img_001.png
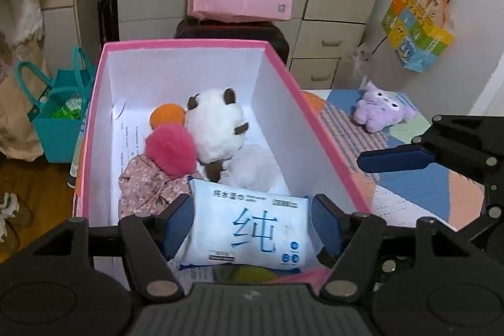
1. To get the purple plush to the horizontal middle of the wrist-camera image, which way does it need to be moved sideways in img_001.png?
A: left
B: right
A: left
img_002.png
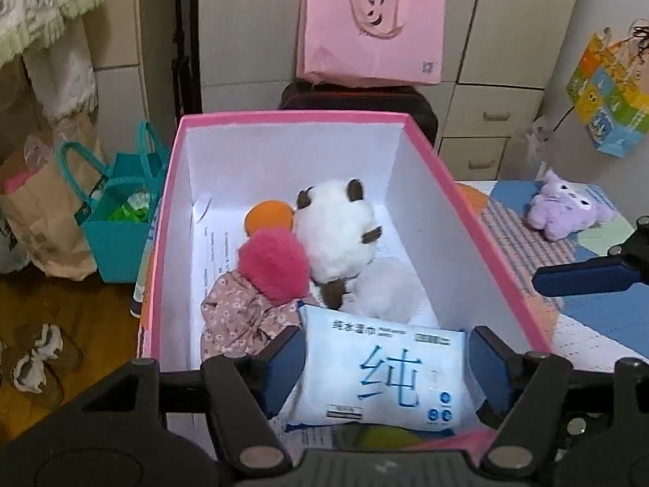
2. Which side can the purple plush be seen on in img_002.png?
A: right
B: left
A: right
